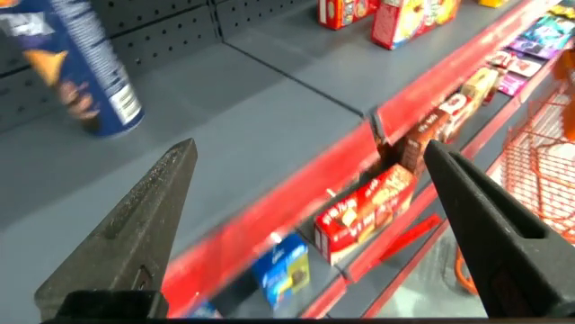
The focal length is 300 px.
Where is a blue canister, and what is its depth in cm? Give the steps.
Pixel: (90, 63)
Opposite edges: (45, 84), (104, 29)
Size in pixels = sqrt((104 - 45)^2 + (84 - 29)^2) = 81 px
Actual size ≈ 7.6 cm
Distance = focal length * actual size / size in pixels = 300 * 7.6 / 81 = 28.1 cm
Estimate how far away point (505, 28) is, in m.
0.451
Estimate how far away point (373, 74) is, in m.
0.366
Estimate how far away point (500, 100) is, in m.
0.919
